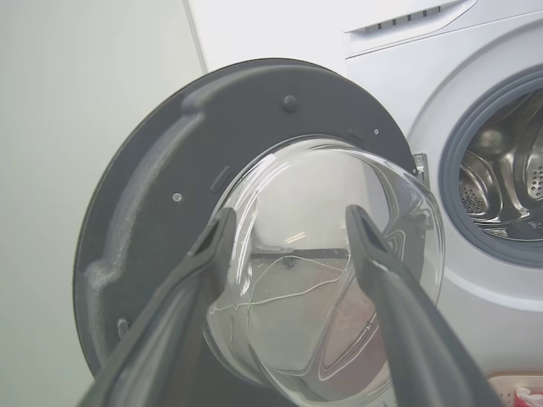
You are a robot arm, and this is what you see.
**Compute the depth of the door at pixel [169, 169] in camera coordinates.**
Estimated at 23.9 cm.

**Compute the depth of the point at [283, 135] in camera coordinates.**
Estimated at 28.8 cm.

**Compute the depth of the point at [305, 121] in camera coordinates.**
Estimated at 30.0 cm.

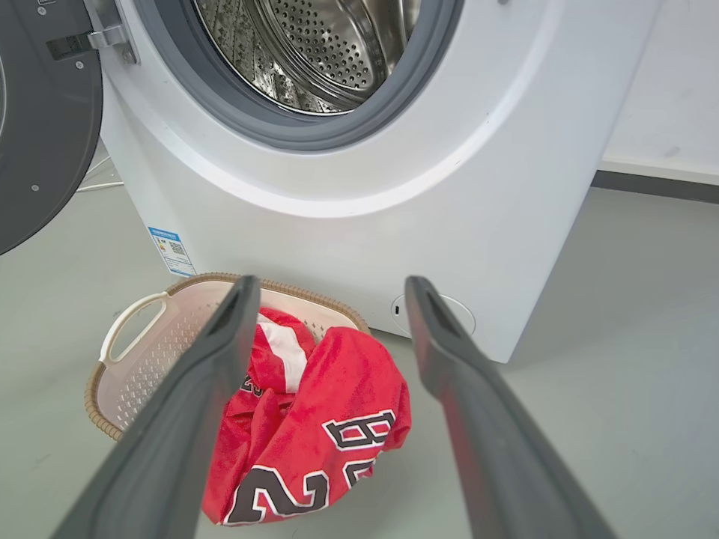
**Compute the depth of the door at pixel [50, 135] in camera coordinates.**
Estimated at 37.6 cm.

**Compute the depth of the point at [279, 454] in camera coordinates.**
Estimated at 30.1 cm.

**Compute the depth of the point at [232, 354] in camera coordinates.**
Estimated at 8.3 cm.

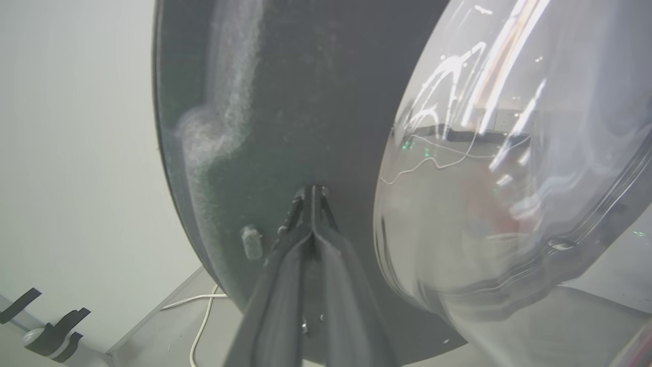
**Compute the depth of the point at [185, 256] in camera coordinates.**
Estimated at 73.5 cm.

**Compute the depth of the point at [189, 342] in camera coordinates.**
Estimated at 65.2 cm.

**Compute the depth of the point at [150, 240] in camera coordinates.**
Estimated at 61.0 cm.

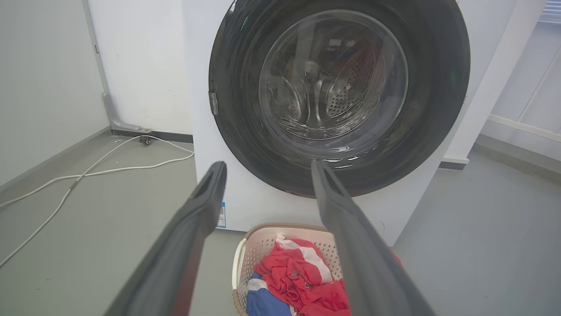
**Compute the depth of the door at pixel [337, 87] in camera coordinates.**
Estimated at 49.5 cm.

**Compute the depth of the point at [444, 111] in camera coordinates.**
Estimated at 40.8 cm.

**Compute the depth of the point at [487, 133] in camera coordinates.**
Estimated at 148.2 cm.

